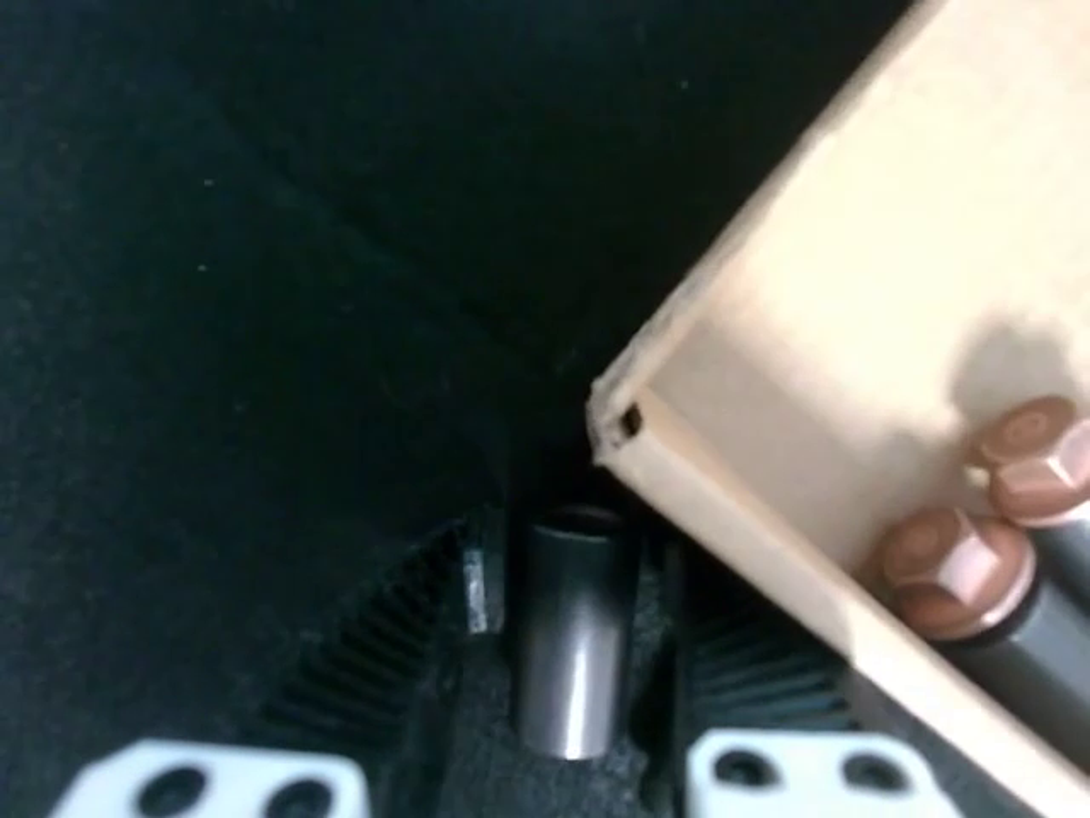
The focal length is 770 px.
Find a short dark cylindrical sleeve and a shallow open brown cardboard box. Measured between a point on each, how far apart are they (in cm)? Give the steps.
Short dark cylindrical sleeve: pixel (569, 646), depth ≈ 10.8 cm
Shallow open brown cardboard box: pixel (801, 392), depth ≈ 12.2 cm
Difference in the image plane ≈ 5.2 cm
Depth difference = 12.2 − 10.8 = 1.4 cm
Straight-line distance = √(difference in the image plane² + depth difference²) = √(5.2² + 1.4²) = 5.4 cm
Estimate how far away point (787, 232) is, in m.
0.119
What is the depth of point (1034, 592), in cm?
10.8
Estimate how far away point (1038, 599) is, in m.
0.108
